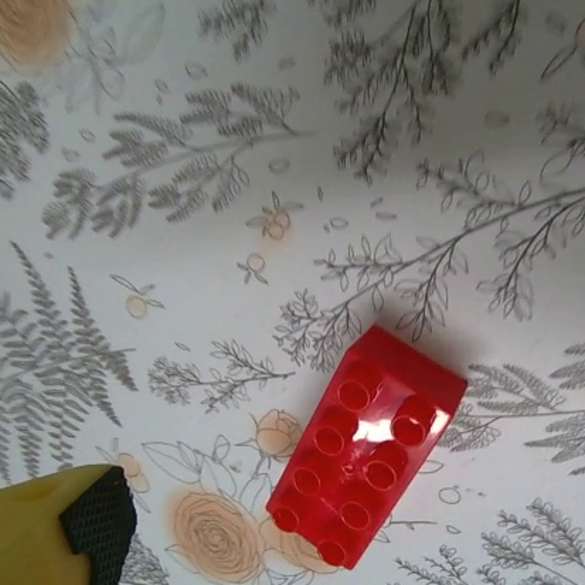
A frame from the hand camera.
Query: State the distance between the gripper fingertips and the red lego. Reply in plain English.
Result: Estimated at 5.4 centimetres.
